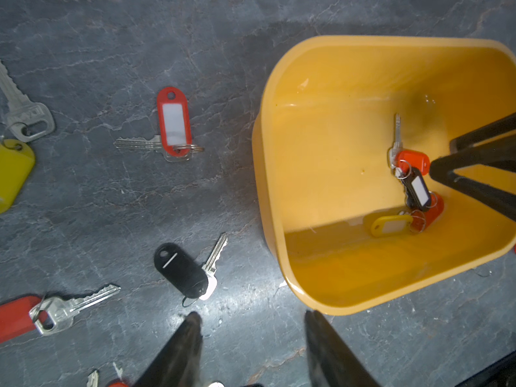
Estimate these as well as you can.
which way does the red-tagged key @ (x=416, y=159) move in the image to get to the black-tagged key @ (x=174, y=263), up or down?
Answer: down
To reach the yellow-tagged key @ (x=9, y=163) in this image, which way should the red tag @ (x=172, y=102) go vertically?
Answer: down
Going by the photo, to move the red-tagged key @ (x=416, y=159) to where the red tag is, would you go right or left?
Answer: left
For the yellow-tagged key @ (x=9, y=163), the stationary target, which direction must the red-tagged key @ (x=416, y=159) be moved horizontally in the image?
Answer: left
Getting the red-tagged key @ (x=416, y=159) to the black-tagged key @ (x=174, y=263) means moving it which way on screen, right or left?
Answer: left
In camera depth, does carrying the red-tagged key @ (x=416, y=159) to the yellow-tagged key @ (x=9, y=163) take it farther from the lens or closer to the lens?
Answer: closer
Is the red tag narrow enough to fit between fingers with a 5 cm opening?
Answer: yes
